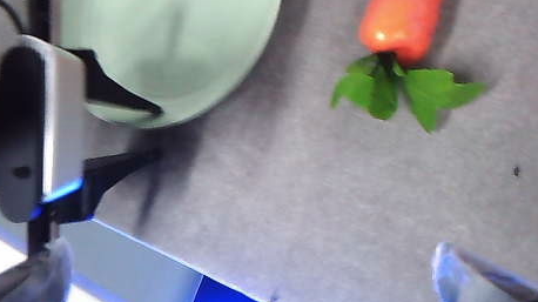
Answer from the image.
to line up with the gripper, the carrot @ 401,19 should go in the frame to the left.
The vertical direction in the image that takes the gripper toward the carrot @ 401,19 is up.
